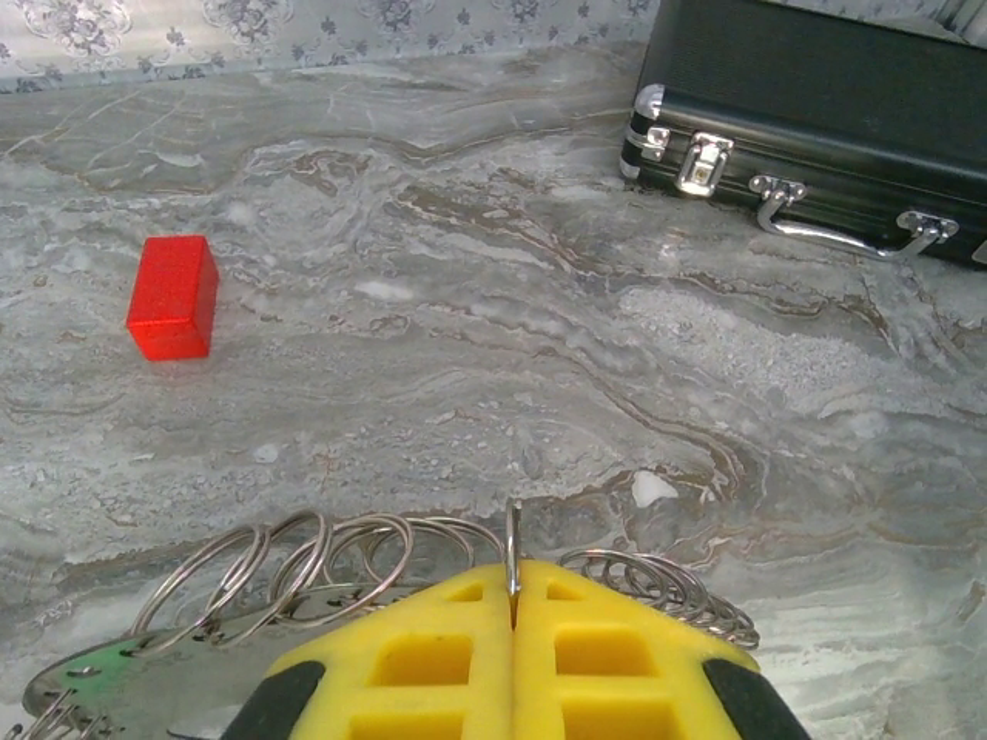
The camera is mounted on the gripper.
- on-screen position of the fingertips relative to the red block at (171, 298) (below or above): below
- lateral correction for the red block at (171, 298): left
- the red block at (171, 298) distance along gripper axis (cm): 20
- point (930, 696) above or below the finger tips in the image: below
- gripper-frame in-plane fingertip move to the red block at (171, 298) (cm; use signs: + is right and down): (-16, 2)
